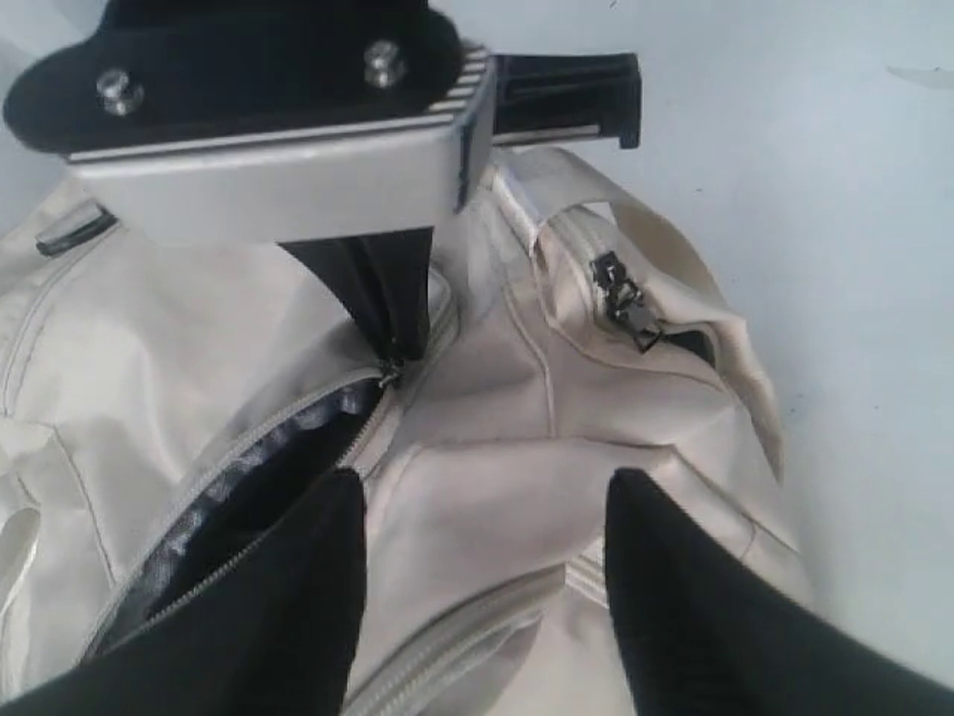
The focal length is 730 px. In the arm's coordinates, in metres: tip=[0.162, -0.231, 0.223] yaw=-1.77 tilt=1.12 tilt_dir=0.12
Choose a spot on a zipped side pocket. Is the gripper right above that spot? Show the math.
Zipped side pocket: at (619, 300)
Where the gripper would land: below the image
Error right in the image ≈ 0.006 m
Error up in the image ≈ 0.090 m
Image right, in the arm's axes = (cos(yaw), sin(yaw)) = (cos(-1.77), sin(-1.77)) = (-0.198, -0.980)
Image up, in the arm's axes = (-sin(yaw), cos(yaw)) = (0.980, -0.198)
Move = error right × image right + error up × image up = 0.006 × (-0.198, -0.980) + 0.090 × (0.980, -0.198) = (0.087, -0.024) m
Goal = tip + move = (0.162, -0.231) + (0.087, -0.024) = (0.249, -0.255) m
Distance to move = √(0.087² + (-0.024)²) = 0.090 m
Lined up (within 0.02 m)? 0.090 ≥ 0.02, so no
